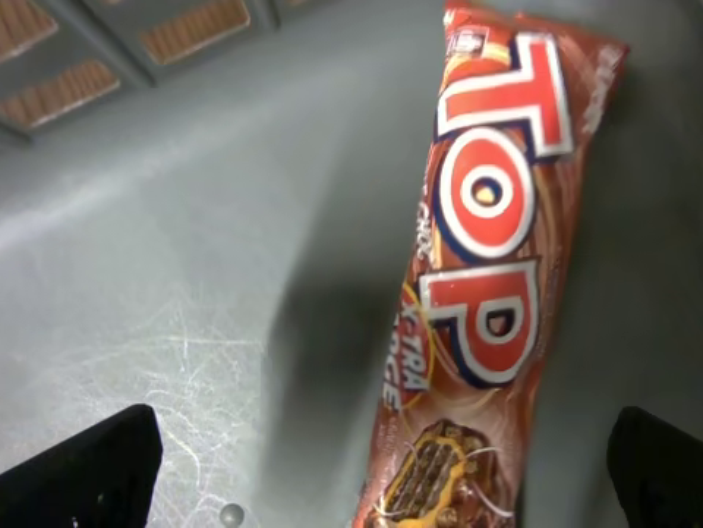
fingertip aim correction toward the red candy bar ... right by 3.8 centimeters, then up by 6.4 centimeters
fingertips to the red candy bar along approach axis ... 5.4 centimeters
